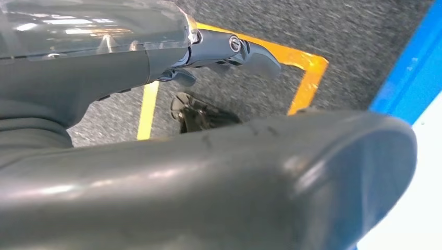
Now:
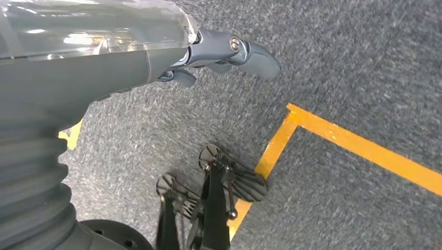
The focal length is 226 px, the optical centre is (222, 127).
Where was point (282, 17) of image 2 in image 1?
out of view
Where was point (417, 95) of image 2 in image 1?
out of view
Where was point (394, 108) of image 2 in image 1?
out of view
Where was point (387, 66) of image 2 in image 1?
out of view
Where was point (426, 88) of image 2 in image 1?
out of view
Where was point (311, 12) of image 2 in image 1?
out of view
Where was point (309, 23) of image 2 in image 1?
out of view
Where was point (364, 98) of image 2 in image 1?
out of view
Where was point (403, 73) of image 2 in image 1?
out of view
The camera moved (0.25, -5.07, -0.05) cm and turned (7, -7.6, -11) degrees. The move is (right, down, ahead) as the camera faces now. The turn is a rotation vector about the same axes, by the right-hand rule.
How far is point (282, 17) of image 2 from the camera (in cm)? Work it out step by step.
In image 1: out of view, so can't triangulate
Depth: about 15.7 cm
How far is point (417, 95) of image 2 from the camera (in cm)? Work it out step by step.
In image 1: out of view, so can't triangulate
Depth: about 13.5 cm
